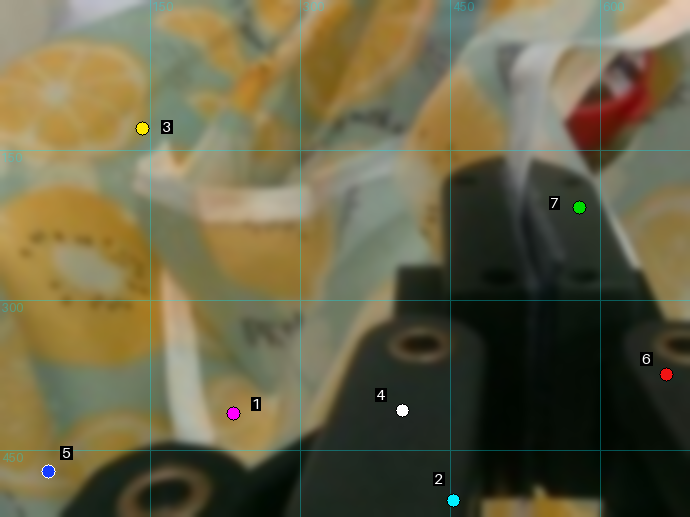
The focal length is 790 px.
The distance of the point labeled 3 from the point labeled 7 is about 15 cm.
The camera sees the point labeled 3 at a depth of 22 cm.
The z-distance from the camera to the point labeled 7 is 10 cm.
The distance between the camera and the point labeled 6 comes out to 7 cm.
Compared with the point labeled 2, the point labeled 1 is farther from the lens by 14 cm.
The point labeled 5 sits 19 cm from the camera.
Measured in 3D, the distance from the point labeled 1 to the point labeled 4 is 14 cm.
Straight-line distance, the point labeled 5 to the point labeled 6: 16 cm.
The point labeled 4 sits 6 cm from the camera.
